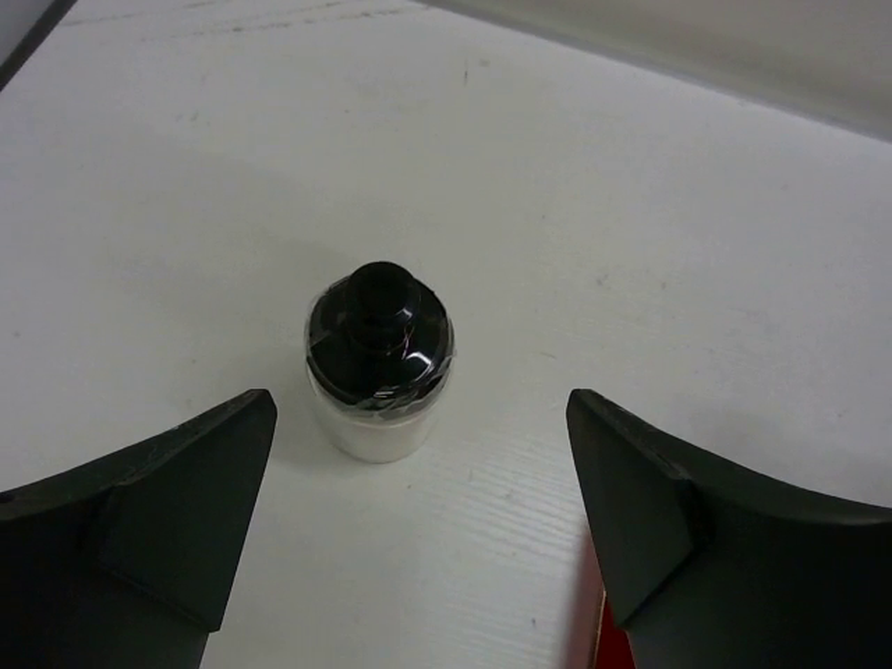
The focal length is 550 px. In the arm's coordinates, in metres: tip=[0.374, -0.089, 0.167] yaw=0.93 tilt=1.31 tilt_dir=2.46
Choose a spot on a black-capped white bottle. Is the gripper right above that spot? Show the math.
Black-capped white bottle: at (379, 358)
Where the gripper would land: (384, 492)
Offset right in the image ≈ -0.010 m
Offset up in the image ≈ 0.028 m
Image right, in the arm's axes = (cos(yaw), sin(yaw)) = (cos(0.93), sin(0.93)) = (0.598, 0.802)
Image up, in the arm's axes = (-sin(yaw), cos(yaw)) = (-0.802, 0.598)
Move = offset right × image right + offset up × image up = -0.010 × (0.598, 0.802) + 0.028 × (-0.802, 0.598) = (-0.028, 0.009) m
Goal = tip + move = (0.374, -0.089) + (-0.028, 0.009) = (0.346, -0.080) m
Length of the move = √((-0.028)² + 0.009²) = 0.029 m
Lined up (within 0.02 m)? 0.029 ≥ 0.02, so no
